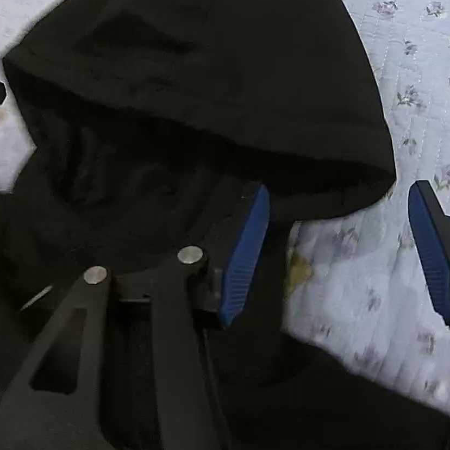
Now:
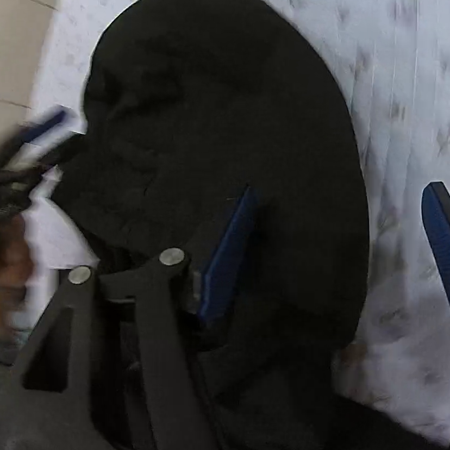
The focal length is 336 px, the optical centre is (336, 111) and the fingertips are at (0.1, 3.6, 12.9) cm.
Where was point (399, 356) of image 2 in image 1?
[347, 278]
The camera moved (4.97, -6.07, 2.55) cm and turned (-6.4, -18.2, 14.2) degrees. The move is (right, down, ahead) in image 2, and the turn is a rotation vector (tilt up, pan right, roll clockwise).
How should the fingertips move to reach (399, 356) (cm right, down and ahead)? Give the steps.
Match in image 1: (347, 278)
Lens distortion: too large to triangulate
Estimated depth ≈ 14.7 cm
Right of the camera ≈ 3.5 cm
Down from the camera ≈ 13.5 cm
Offset = (right, down, depth) - fingertips = (3.5, 13.5, 14.7) - (0.1, 3.6, 12.9) = (3.4, 9.9, 1.8) cm
Is that point where the fingertips would close? no
